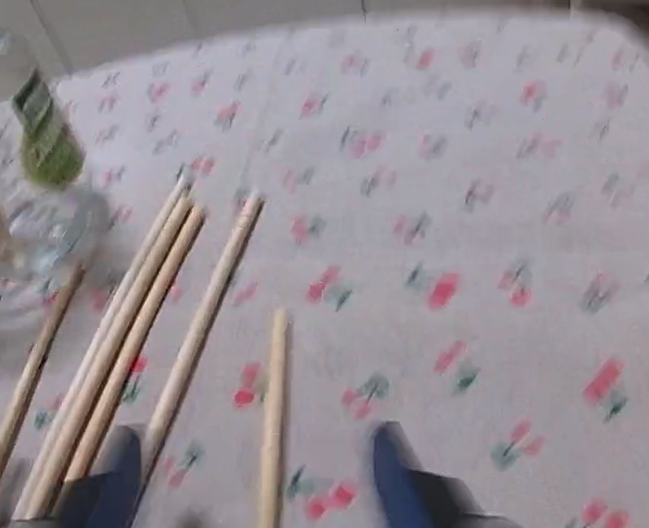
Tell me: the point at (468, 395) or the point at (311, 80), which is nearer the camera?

The point at (468, 395)

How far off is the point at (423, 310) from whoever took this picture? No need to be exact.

Approx. 6 in

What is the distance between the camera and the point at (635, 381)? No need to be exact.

Approx. 5 in

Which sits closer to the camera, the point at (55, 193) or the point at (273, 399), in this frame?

The point at (273, 399)

